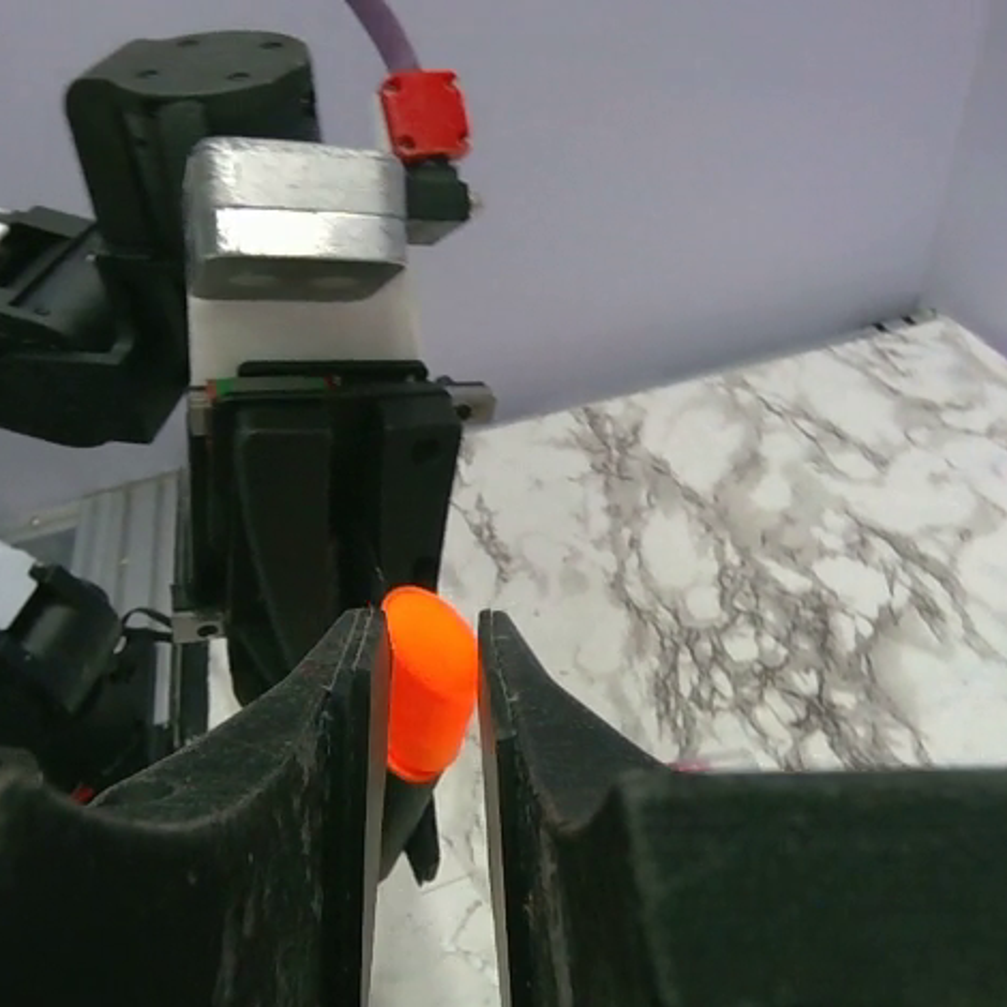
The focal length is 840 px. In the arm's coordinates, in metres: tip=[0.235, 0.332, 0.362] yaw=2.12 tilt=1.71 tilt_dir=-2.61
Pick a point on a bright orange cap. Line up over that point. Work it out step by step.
Bright orange cap: pixel (436, 654)
Where the gripper would land: (435, 656)
Error right in the picture ≈ -0.001 m
Error up in the picture ≈ 0.001 m
Picture right, in the arm's axes = (cos(yaw), sin(yaw)) = (cos(2.12), sin(2.12)) = (-0.522, 0.853)
Picture up, in the arm's axes = (-sin(yaw), cos(yaw)) = (-0.853, -0.522)
Move = error right × picture right + error up × picture up = -0.001 × (-0.522, 0.853) + 0.001 × (-0.853, -0.522) = (0.000, -0.001) m
Goal = tip + move = (0.235, 0.332) + (0.000, -0.001) = (0.235, 0.331) m
Distance to move = √(0.000² + (-0.001)²) = 0.001 m
Lined up before moving (within 0.02 m)? 0.001 < 0.02, so yes
